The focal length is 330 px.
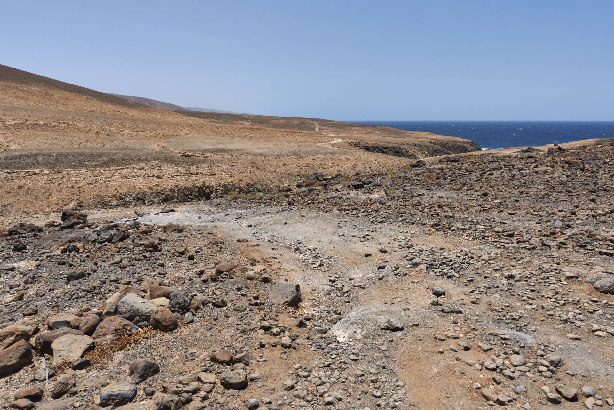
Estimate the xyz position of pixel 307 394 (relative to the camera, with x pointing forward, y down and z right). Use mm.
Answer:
(5305, 3051, 8)

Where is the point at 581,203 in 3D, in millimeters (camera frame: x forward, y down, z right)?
(12867, -75, 10733)

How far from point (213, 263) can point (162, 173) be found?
1876 centimetres

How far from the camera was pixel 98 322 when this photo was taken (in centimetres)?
685

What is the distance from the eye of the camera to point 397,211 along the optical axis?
48.3ft

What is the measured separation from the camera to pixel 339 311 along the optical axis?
7875 mm

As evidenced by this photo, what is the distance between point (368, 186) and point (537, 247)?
12369 mm

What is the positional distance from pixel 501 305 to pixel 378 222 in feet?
22.8

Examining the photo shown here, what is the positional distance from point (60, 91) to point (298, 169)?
203 ft

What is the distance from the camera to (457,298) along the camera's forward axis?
7840mm

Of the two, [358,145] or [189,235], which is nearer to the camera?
[189,235]

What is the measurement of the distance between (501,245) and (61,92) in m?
81.1

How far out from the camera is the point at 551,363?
215 inches

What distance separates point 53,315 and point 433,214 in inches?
498

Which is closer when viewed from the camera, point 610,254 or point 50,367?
point 50,367

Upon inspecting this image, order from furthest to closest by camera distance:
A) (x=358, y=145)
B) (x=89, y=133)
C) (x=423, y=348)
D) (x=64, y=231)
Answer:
(x=358, y=145), (x=89, y=133), (x=64, y=231), (x=423, y=348)

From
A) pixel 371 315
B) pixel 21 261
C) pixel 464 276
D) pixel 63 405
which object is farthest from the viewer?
pixel 21 261

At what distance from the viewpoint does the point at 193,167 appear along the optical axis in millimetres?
28469

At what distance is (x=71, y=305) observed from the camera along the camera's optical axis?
782cm

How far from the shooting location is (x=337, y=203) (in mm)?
17703

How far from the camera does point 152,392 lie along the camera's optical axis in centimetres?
517

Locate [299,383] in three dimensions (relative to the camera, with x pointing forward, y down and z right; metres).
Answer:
(5.55, 3.00, -0.13)
